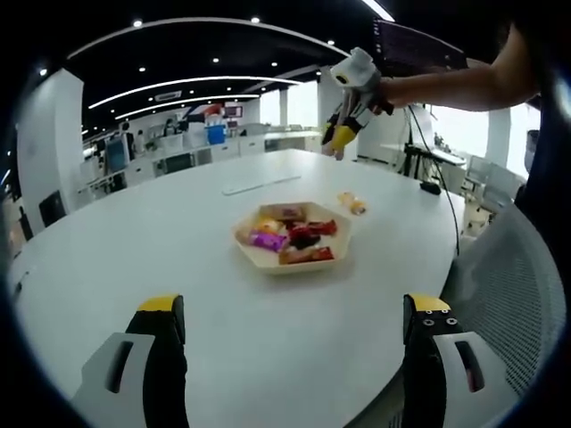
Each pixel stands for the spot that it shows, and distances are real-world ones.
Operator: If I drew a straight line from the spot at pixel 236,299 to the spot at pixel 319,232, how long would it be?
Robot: 0.191 m
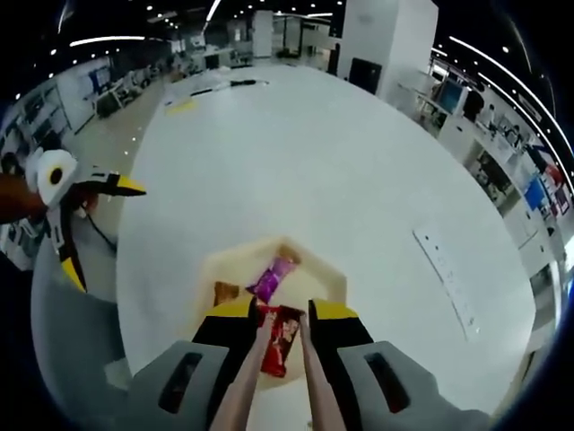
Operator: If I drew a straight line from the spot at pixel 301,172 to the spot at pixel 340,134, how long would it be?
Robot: 0.237 m
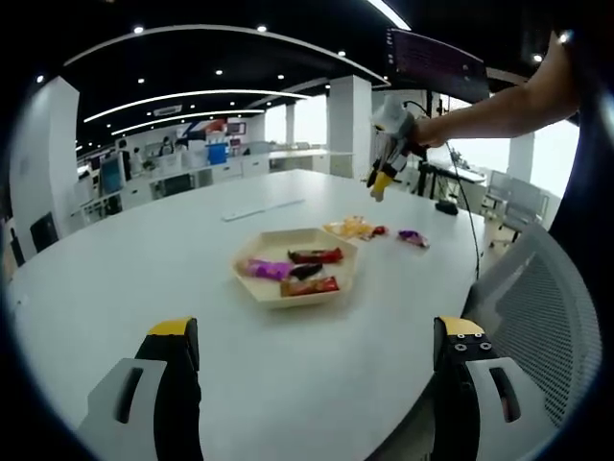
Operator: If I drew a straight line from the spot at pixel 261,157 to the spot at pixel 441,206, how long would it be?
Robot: 2.385 m
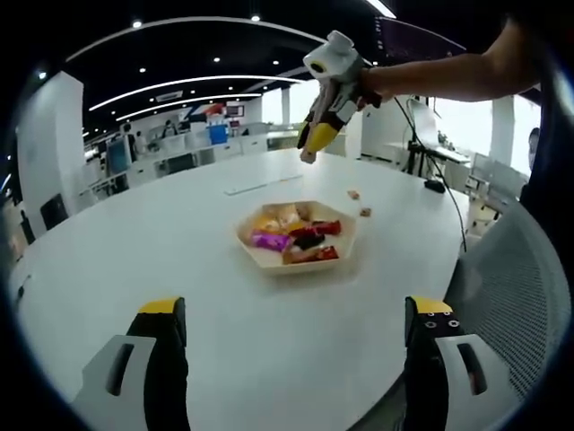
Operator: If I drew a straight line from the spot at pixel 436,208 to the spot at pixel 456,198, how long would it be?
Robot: 0.207 m
